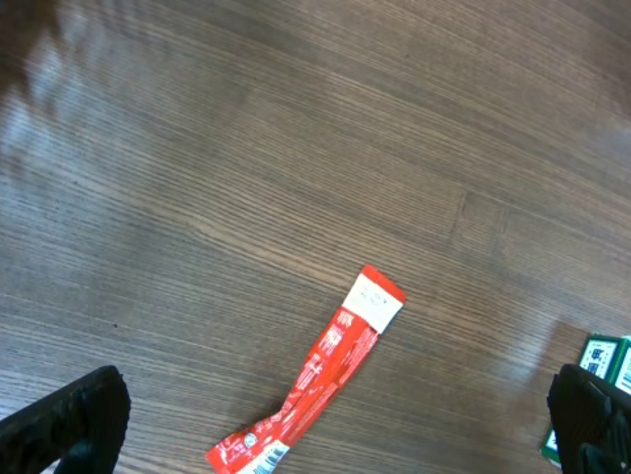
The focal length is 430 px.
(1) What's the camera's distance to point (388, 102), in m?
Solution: The camera is 0.294 meters from point (388, 102).
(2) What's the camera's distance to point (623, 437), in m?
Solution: The camera is 0.068 meters from point (623, 437).
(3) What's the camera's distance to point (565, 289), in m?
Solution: The camera is 0.306 meters from point (565, 289).
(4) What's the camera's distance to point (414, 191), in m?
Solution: The camera is 0.290 meters from point (414, 191).
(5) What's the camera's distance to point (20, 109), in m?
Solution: The camera is 0.246 meters from point (20, 109).
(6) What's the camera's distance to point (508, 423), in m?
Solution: The camera is 0.285 meters from point (508, 423).
